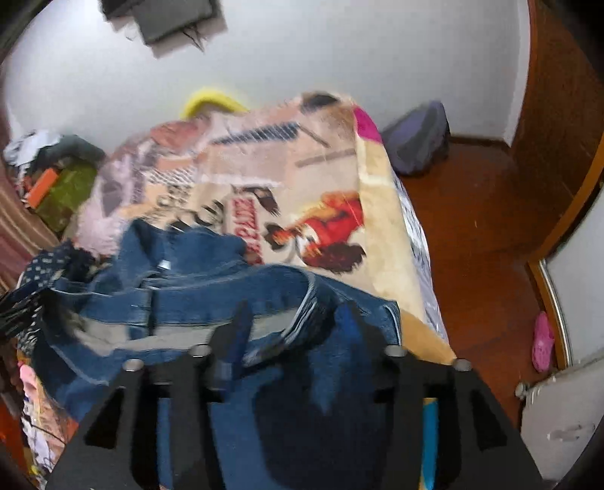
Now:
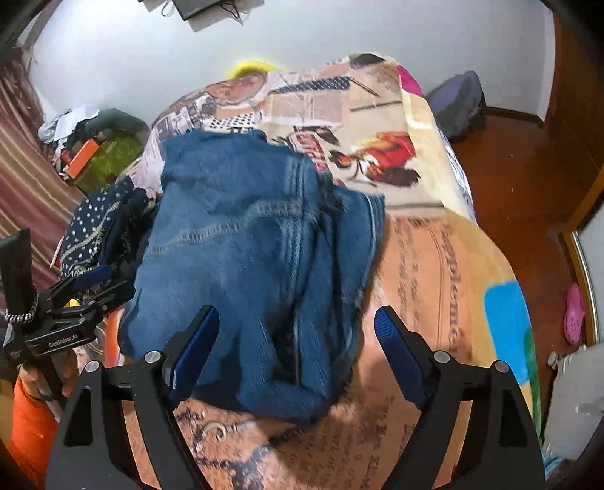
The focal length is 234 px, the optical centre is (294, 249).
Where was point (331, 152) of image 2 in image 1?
[267, 226]
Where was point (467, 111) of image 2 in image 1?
[431, 143]
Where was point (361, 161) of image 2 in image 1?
[299, 237]
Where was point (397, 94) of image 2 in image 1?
[350, 141]
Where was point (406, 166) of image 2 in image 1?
[350, 241]
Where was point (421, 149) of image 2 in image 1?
[371, 215]
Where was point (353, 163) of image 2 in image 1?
[289, 240]
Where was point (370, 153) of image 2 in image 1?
[311, 225]
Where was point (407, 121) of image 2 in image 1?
[359, 176]
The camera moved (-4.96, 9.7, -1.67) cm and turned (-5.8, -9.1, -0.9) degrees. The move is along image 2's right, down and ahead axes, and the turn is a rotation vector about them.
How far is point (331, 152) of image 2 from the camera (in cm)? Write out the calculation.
In image 1: (267, 226)
Lens distortion: too large to triangulate
Estimated depth ≈ 38.4 cm
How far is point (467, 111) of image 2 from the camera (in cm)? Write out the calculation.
In image 1: (431, 143)
Lens distortion: too large to triangulate
Estimated depth ≈ 77.0 cm
